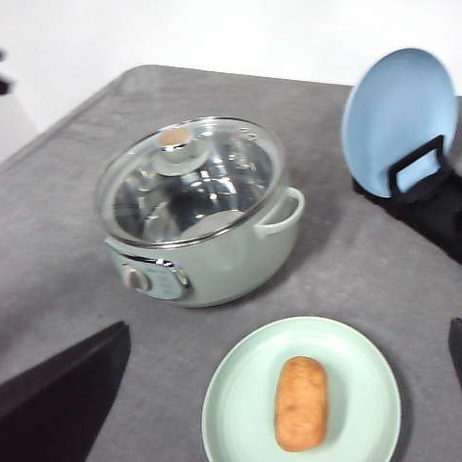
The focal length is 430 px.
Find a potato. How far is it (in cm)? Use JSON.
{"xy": [300, 402], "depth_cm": 41.5}
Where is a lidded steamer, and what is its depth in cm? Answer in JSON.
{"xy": [205, 252], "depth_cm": 47.5}
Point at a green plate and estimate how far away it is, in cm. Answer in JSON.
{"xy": [238, 409], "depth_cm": 46.5}
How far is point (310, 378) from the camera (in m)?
0.430
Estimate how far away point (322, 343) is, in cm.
49.9
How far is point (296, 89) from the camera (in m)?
0.918
